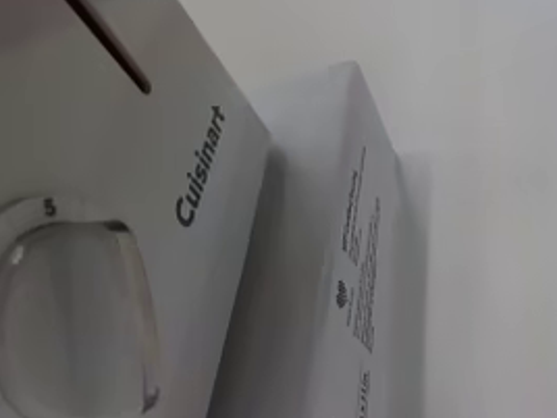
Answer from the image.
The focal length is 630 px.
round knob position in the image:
(67, 325)
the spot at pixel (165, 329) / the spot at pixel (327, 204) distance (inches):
2.7
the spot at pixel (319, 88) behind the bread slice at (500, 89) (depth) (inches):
not in view
